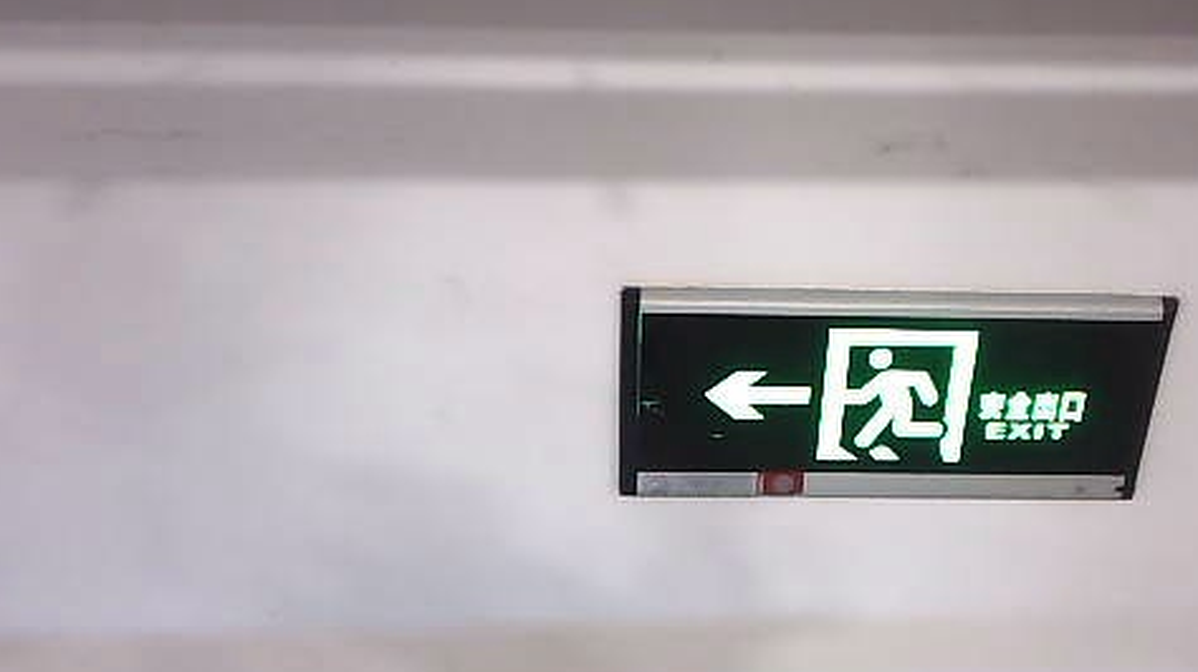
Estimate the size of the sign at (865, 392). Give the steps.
True size: about 36.3 cm
Opposite edges: (623, 391), (1153, 395)
Apparent size = sqrt((1153 - 623)^2 + (395 - 391)^2) = 530 px
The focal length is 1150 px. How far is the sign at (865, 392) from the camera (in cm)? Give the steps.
Distance from the camera = focal length * true size / apparent size = 1150 * 36.3 / 530 = 78.8 cm
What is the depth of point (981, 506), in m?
0.821
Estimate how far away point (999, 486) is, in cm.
81.0
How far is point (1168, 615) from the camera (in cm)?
88.1
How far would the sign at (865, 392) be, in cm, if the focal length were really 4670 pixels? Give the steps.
Distance from the camera = focal length * true size / apparent size = 4670 * 36.3 / 530 = 319.9 cm
